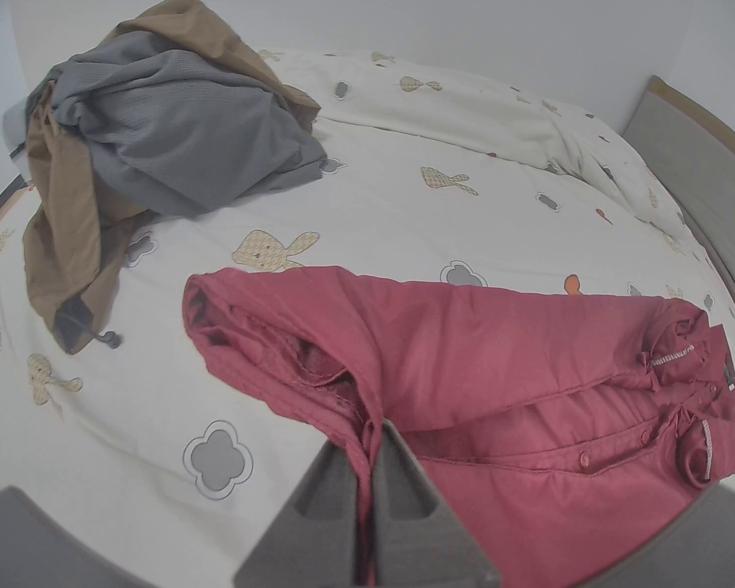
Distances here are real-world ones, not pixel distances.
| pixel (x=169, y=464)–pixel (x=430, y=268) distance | 25.5 cm |
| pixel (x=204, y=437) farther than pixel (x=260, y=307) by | 2.7 cm |
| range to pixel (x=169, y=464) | 12.0 cm |
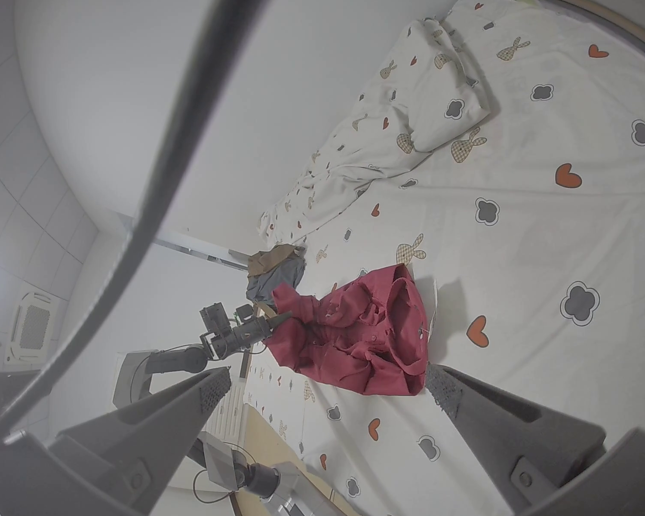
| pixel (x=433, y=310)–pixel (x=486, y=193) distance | 21.6 cm |
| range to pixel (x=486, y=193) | 30.8 cm |
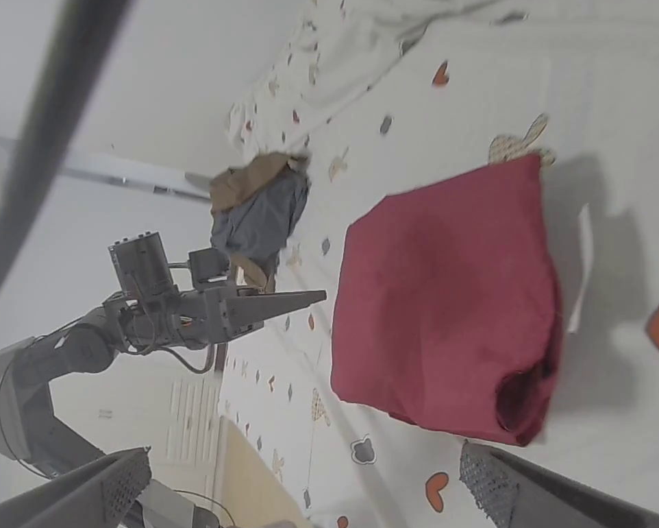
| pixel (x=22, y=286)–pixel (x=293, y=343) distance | 350.8 cm |
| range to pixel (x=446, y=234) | 33.8 cm |
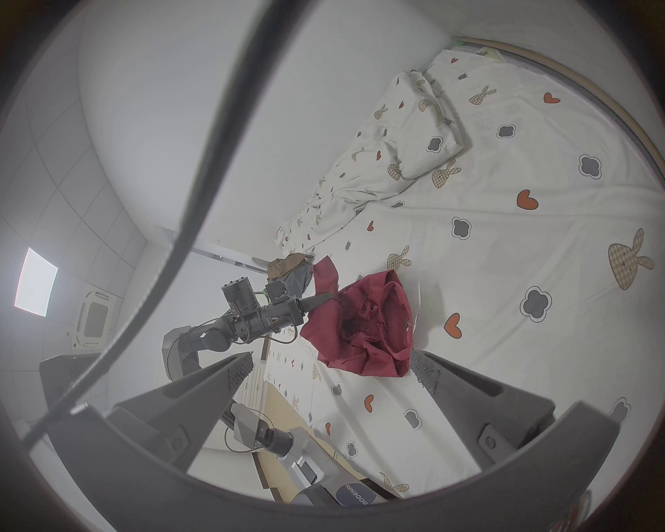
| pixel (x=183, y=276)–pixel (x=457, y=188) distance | 421.7 cm |
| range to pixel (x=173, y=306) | 269.8 cm |
